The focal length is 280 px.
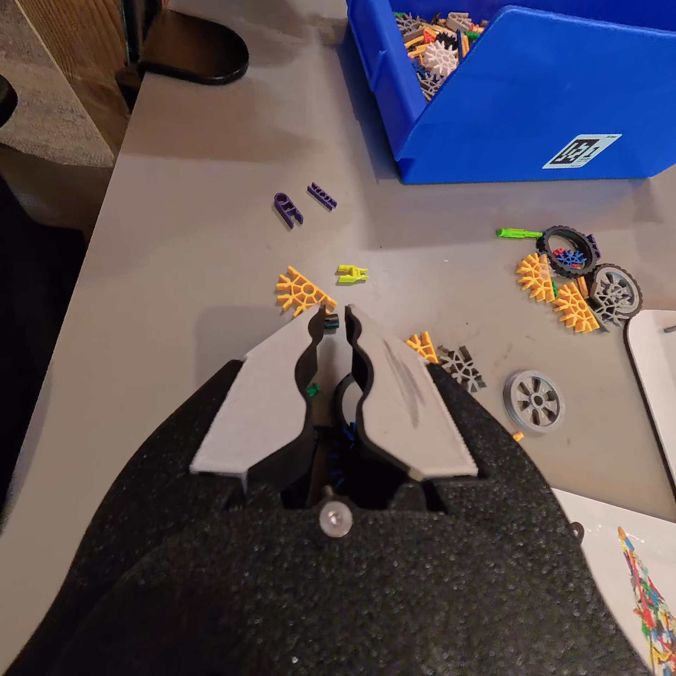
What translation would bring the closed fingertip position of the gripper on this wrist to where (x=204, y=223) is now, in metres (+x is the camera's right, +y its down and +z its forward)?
(-0.084, -0.056, 0.024)

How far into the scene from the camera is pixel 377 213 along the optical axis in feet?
0.669

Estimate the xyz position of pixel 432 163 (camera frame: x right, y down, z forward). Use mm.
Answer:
(66, -121, 197)

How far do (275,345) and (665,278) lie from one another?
0.333 metres

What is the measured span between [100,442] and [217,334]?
0.240 ft

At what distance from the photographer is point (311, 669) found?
3.6 cm

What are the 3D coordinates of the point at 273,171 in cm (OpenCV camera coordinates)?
(-4.5, -11.6, 19.7)

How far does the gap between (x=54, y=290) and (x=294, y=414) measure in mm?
172

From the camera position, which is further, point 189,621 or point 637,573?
point 637,573

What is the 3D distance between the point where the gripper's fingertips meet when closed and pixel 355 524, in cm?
11.2

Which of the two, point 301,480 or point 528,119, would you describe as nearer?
point 301,480

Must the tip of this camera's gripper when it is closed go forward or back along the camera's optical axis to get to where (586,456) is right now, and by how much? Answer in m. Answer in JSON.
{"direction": "forward", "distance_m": 0.028}

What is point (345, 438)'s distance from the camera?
153mm

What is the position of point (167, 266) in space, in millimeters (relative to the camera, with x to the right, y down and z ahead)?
(-99, -41, 165)

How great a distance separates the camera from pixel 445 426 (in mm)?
74

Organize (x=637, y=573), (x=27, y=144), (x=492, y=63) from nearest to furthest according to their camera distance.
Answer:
1. (x=492, y=63)
2. (x=637, y=573)
3. (x=27, y=144)

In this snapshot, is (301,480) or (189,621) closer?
(189,621)

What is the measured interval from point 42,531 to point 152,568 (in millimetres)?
133

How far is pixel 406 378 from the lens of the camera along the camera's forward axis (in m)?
0.089

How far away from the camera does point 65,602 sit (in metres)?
0.045

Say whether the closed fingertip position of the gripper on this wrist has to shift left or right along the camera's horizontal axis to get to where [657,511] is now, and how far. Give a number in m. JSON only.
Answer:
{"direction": "right", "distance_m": 0.201}

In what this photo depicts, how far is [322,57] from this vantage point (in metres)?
0.237

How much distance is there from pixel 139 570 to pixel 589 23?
0.774 feet

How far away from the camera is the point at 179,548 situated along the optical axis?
0.047 metres

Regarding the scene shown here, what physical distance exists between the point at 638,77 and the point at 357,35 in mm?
179

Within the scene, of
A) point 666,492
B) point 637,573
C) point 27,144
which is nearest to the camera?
point 637,573

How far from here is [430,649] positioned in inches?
1.50
